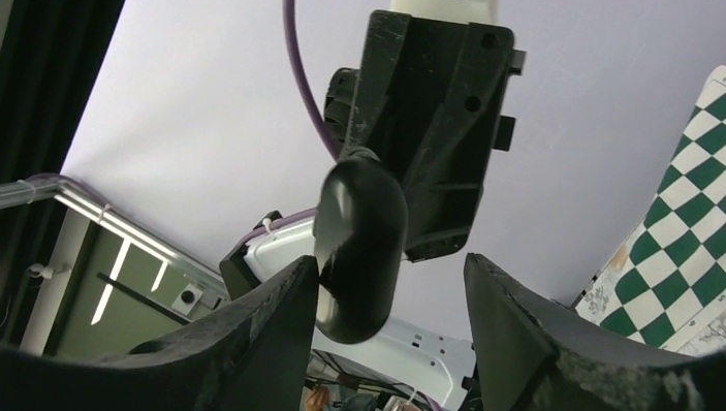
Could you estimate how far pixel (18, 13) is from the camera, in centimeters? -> 193.1 cm
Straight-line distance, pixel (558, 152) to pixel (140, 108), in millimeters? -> 741 mm
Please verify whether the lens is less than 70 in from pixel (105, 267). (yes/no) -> no
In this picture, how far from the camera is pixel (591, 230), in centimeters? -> 71.2 cm
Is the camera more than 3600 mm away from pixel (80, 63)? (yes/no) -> no
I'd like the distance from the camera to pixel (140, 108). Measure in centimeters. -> 84.7 cm
